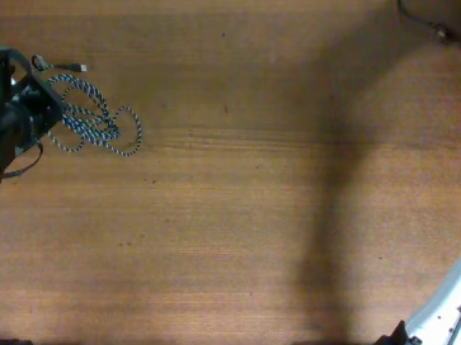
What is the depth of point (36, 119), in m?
0.723
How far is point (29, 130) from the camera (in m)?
0.708
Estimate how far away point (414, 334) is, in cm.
67.8
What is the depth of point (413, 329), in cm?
68.3
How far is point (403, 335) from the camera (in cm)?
70.1
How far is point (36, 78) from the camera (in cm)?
73.4
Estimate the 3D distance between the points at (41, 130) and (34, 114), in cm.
3.0
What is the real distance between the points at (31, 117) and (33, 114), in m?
0.008
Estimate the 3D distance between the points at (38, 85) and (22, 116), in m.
0.055
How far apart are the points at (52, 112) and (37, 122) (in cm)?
2.3
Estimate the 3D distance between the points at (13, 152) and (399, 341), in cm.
51.1
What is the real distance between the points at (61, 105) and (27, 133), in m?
0.058
